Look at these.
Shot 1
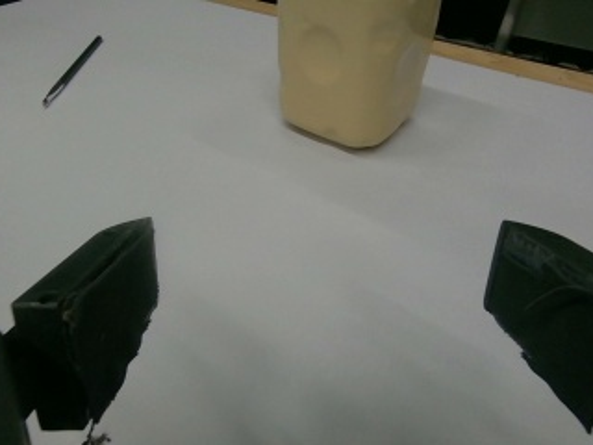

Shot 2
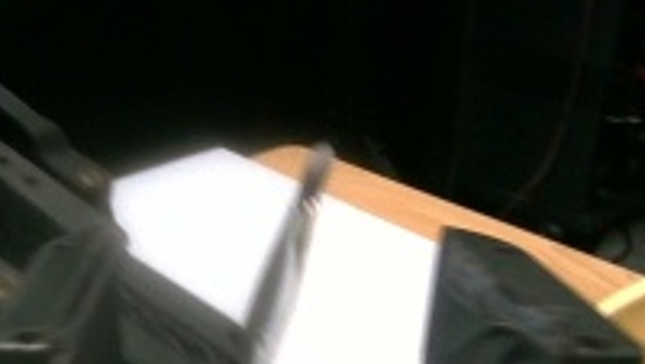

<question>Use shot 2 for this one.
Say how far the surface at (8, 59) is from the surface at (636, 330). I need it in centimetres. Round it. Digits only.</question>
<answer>103</answer>
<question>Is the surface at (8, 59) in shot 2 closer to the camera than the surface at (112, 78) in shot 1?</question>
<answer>No</answer>
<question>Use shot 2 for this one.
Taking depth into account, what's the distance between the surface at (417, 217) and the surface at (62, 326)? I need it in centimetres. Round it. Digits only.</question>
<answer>56</answer>
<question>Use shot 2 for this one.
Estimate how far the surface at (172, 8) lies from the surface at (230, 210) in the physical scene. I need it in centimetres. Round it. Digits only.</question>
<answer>83</answer>
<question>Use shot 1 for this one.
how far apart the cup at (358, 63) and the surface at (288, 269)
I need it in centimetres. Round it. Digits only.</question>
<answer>12</answer>
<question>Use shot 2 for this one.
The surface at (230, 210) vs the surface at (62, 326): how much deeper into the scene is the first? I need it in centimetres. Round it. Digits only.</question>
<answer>51</answer>
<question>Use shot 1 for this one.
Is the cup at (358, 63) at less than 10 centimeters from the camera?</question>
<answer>No</answer>
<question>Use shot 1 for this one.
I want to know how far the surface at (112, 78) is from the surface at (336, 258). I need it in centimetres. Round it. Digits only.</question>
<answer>28</answer>
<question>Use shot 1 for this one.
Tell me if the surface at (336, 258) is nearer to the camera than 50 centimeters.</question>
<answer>Yes</answer>
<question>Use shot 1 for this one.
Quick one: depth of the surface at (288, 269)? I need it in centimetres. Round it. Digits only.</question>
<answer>20</answer>
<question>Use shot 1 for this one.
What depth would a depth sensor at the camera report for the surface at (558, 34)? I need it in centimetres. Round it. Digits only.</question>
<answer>143</answer>
